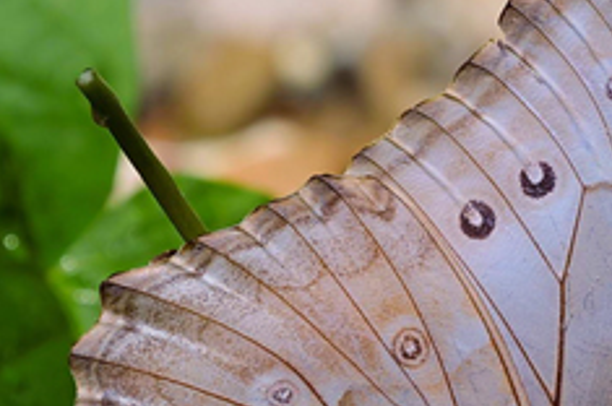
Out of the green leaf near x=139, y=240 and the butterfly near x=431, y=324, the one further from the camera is the green leaf.
